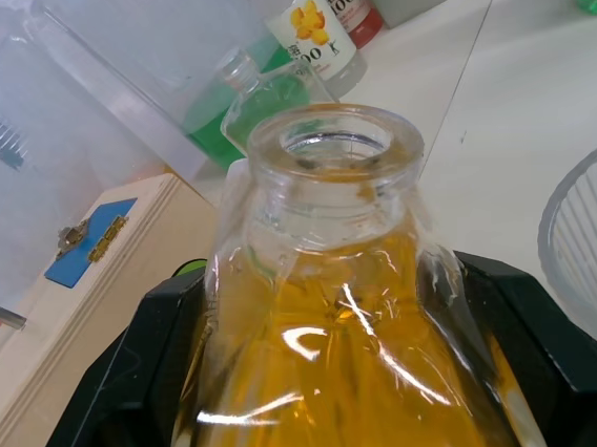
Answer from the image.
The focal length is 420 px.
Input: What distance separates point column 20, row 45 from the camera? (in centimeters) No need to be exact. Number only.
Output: 32
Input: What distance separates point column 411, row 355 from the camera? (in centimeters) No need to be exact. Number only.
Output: 7
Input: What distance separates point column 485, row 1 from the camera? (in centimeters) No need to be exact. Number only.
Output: 39
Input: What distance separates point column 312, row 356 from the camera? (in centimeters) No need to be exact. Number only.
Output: 8
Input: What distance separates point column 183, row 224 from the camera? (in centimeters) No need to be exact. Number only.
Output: 22
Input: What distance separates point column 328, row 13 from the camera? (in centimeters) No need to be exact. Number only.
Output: 42
